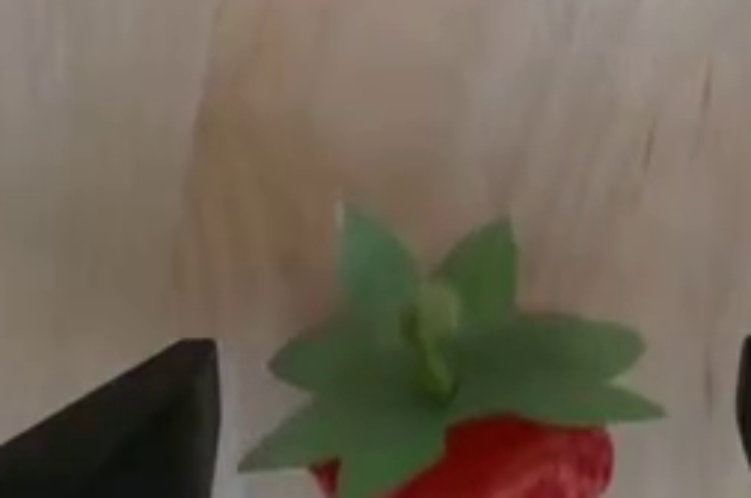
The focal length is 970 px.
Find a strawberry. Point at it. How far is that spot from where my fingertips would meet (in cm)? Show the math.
Where the fingertips would meet: pixel (476, 377), depth ≈ 10.9 cm
Strawberry: pixel (455, 452), depth ≈ 9.7 cm
Forward = object depth - fingertip depth = 9.7 - 10.9 = -1.2 cm
Right of the fingertips ≈ -0.3 cm
Down from the fingertips ≈ 0.6 cm
Total distance = sqrt(forward^2 + right^2 + down^2) = sqrt((-1.2)^2 + (-0.3)^2 + 0.6^2) = 1.4 cm
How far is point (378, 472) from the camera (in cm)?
9.5
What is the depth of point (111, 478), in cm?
7.5
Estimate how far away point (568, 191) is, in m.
0.117
